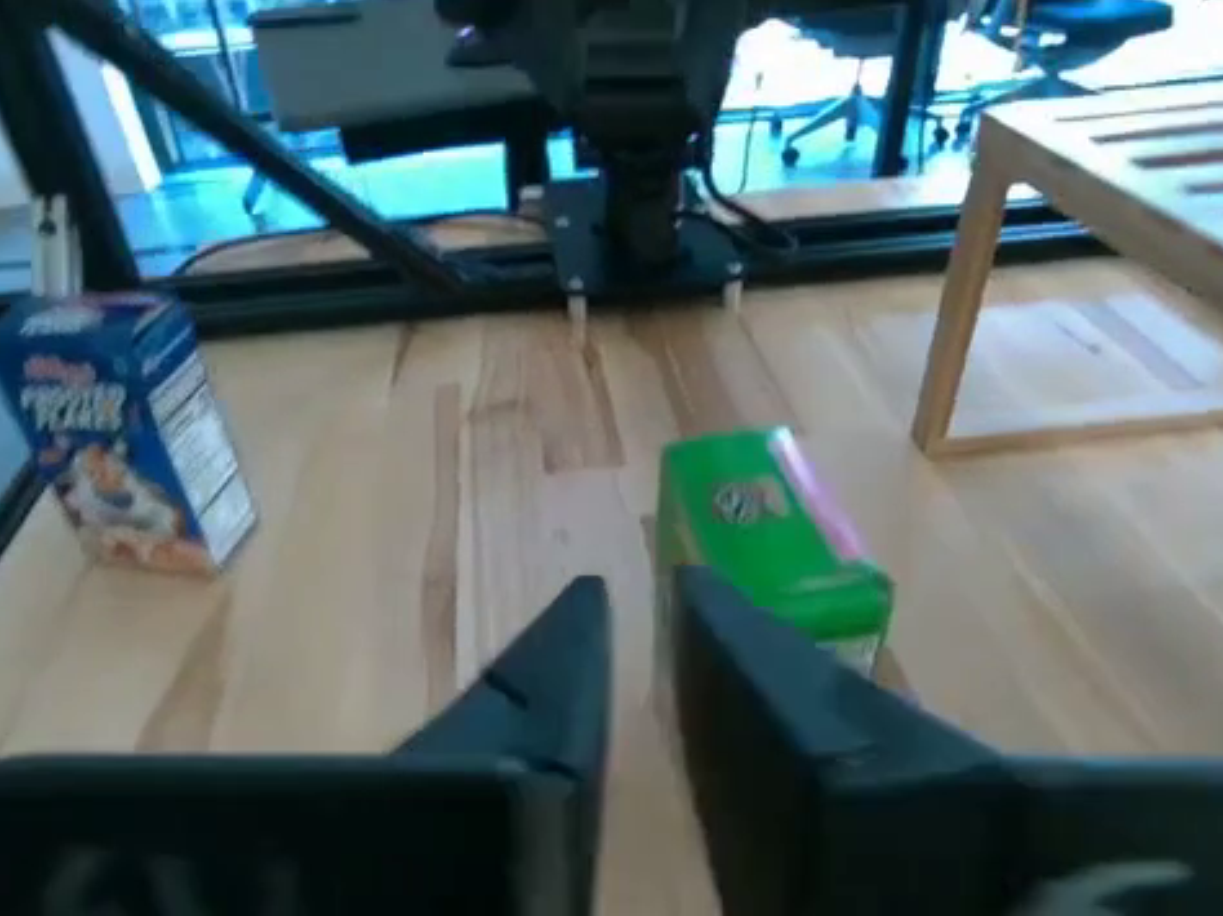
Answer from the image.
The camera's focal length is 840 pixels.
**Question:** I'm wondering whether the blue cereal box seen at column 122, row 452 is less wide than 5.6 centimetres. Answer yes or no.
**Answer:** No.

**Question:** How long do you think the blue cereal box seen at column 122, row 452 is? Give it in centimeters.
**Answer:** 12.9 centimetres.

